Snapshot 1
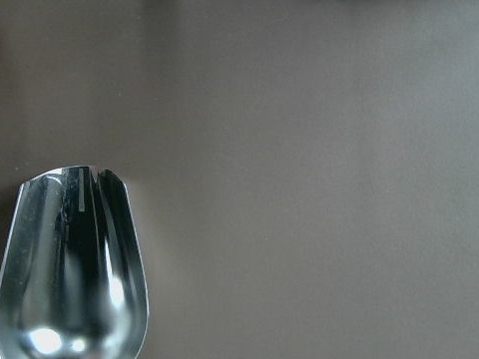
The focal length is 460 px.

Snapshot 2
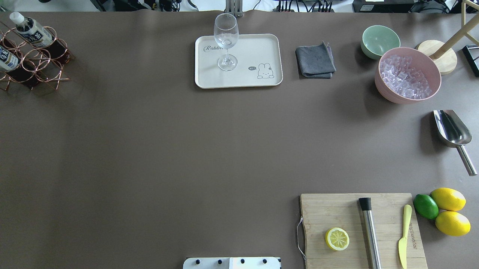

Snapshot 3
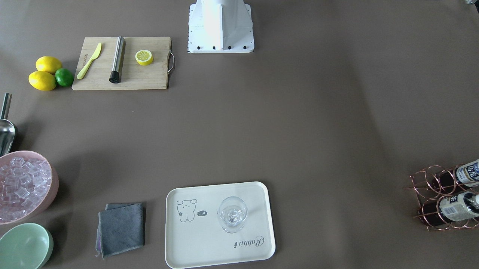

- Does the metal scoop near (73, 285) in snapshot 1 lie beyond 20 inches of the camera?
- No
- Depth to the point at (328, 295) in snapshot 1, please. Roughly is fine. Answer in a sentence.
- The point at (328, 295) in snapshot 1 lies at roughly 14 inches from the camera.
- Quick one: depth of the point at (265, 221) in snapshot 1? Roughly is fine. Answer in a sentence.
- The depth of the point at (265, 221) in snapshot 1 is 13 inches.
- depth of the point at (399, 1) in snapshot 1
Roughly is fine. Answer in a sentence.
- The point at (399, 1) in snapshot 1 has a depth from the camera of 13 inches.
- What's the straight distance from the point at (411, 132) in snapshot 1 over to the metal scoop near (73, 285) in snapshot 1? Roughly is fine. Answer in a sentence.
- The point at (411, 132) in snapshot 1 and the metal scoop near (73, 285) in snapshot 1 sit about 10 inches from each other.
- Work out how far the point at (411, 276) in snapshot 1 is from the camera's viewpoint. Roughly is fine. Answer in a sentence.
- As far as I can tell, the point at (411, 276) in snapshot 1 is 14 inches from the camera.
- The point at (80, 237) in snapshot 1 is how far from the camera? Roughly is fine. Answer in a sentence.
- The photo places the point at (80, 237) in snapshot 1 at a depth of 12 inches.
